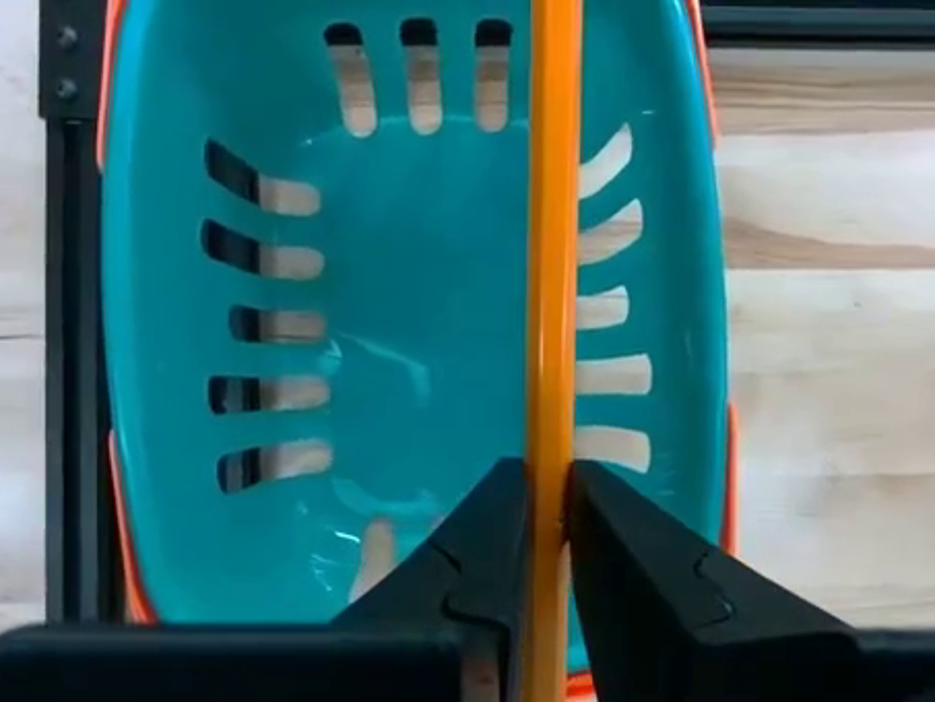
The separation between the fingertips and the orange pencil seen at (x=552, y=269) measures 3.7 centimeters.
